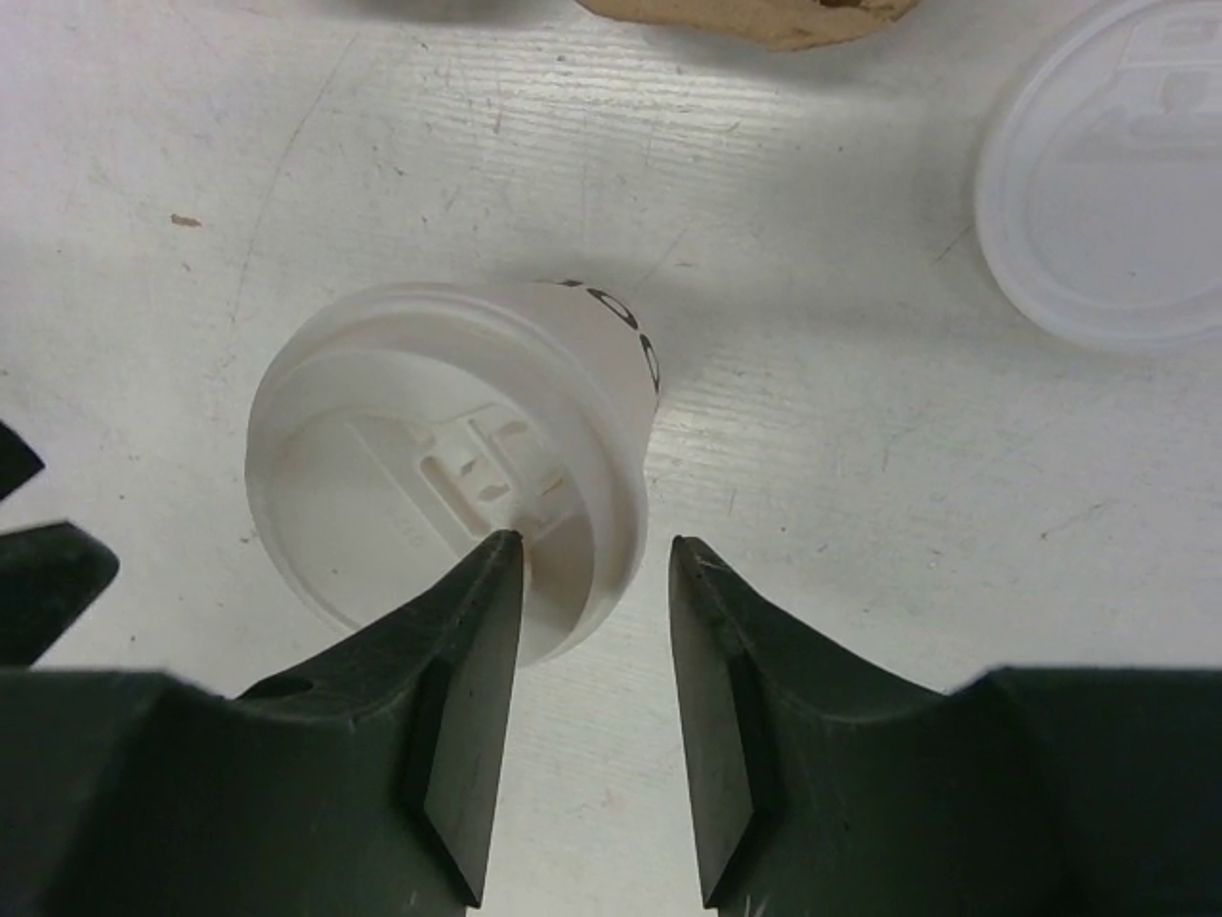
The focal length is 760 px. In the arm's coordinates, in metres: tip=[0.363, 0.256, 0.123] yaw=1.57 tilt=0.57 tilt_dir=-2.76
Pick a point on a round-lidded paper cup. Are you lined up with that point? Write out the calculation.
Round-lidded paper cup: pixel (430, 419)
Spot straight below the gripper: (592, 550)
Error right in the picture ~ -0.029 m
Error up in the picture ~ 0.027 m
Picture right, in the arm's axes = (cos(yaw), sin(yaw)) = (cos(1.57), sin(1.57)) = (0.001, 1.000)
Picture up, in the arm's axes = (-sin(yaw), cos(yaw)) = (-1.000, 0.001)
Move = error right * picture right + error up * picture up = -0.029 * (0.001, 1.000) + 0.027 * (-1.000, 0.001) = (-0.027, -0.029) m
Target = tip + move = (0.363, 0.256) + (-0.027, -0.029) = (0.336, 0.227) m
Distance to move = sqrt((-0.027)**2 + (-0.029)**2) = 0.040 m
Lined up (within 0.02 m)? 0.040 >= 0.02, so no
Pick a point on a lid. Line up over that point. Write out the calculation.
Lid: pixel (1100, 163)
Spot straight below the gripper: (592, 550)
Error right in the picture ~ 0.113 m
Error up in the picture ~ 0.075 m
Picture right, in the arm's axes = (cos(yaw), sin(yaw)) = (cos(1.57), sin(1.57)) = (0.001, 1.000)
Picture up, in the arm's axes = (-sin(yaw), cos(yaw)) = (-1.000, 0.001)
Move = error right * picture right + error up * picture up = 0.113 * (0.001, 1.000) + 0.075 * (-1.000, 0.001) = (-0.075, 0.113) m
Target = tip + move = (0.363, 0.256) + (-0.075, 0.113) = (0.288, 0.369) m
Distance to move = sqrt((-0.075)**2 + 0.113**2) = 0.136 m
Already lined up (within 0.02 m)? 0.136 >= 0.02, so no
